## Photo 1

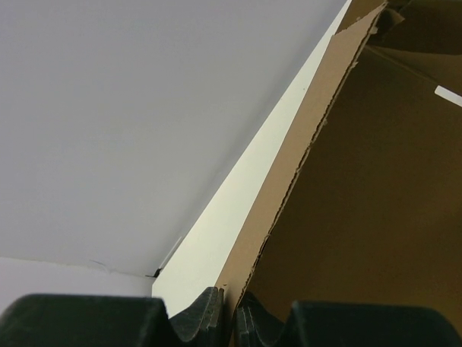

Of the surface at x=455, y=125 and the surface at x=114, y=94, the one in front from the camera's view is the surface at x=455, y=125.
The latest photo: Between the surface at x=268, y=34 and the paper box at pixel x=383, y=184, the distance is 0.379 meters.
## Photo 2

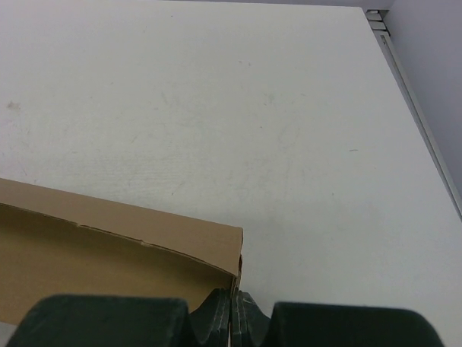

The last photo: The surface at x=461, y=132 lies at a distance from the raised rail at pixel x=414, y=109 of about 0.082 meters.
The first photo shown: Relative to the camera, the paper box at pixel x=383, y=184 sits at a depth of 0.180 meters.
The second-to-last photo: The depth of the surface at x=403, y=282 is 0.182 meters.
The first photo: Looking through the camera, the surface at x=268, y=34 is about 0.480 meters away.
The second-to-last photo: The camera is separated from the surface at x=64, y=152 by 0.567 meters.
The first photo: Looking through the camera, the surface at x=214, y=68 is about 0.506 meters away.
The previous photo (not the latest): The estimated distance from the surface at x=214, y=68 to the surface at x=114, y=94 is 0.173 meters.
